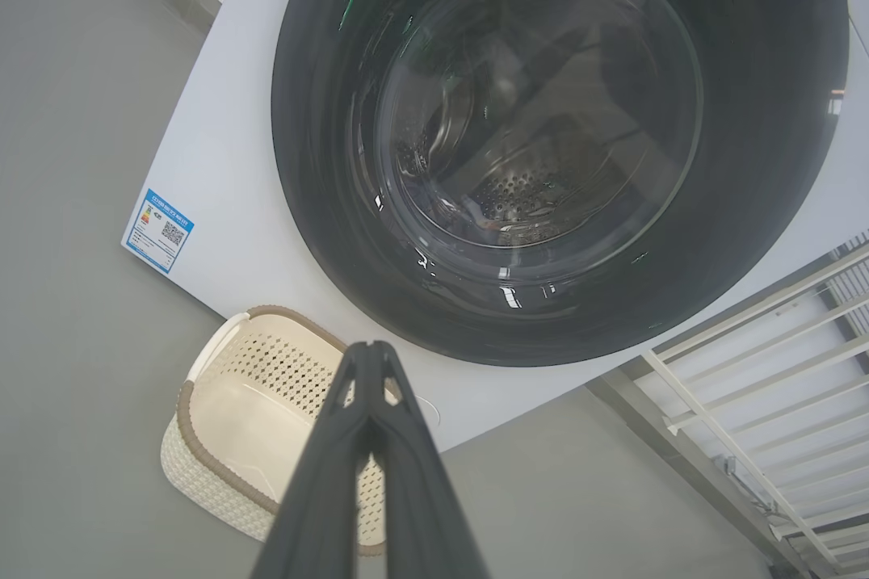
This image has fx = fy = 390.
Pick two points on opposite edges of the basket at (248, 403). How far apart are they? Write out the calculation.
Physical size ~ 22.6 cm
Endpoints: (204, 508), (288, 309)
Size in the image = sqrt((288 - 204)**2 + (508 - 309)**2) = 216 px
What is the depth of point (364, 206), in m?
0.412
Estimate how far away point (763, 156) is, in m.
0.310
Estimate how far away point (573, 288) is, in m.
0.418
